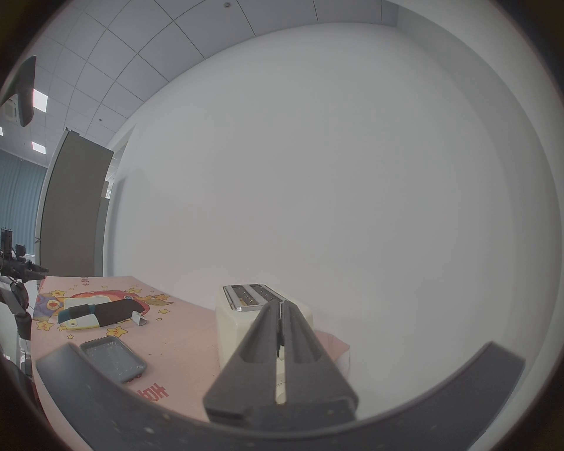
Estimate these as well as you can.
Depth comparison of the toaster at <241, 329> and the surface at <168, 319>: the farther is the surface at <168, 319>.
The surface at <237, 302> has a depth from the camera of 0.227 metres.
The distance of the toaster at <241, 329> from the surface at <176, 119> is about 1.307 metres.
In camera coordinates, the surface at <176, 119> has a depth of 0.813 metres.
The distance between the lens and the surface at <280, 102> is 0.557 metres.
